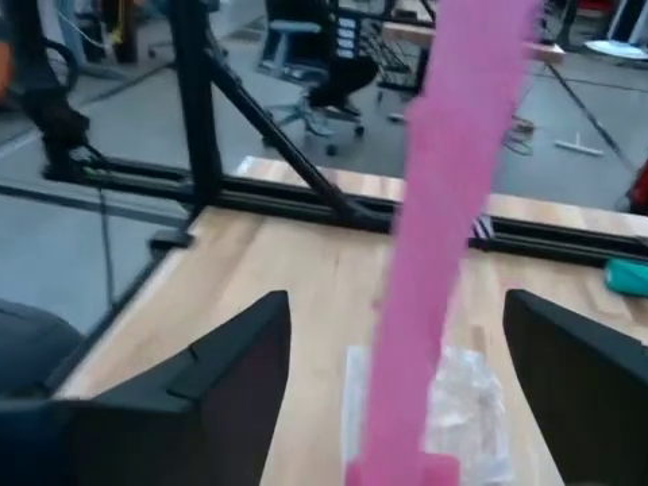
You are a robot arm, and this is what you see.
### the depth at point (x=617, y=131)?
3277 mm

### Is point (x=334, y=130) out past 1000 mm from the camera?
yep

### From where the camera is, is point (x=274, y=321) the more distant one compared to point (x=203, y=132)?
nope

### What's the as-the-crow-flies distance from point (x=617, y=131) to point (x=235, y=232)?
3717 mm

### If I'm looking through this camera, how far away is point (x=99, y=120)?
2881 mm

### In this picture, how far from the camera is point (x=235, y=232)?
656 mm

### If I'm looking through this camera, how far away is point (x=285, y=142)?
631 mm

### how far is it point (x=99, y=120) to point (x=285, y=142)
2714 mm

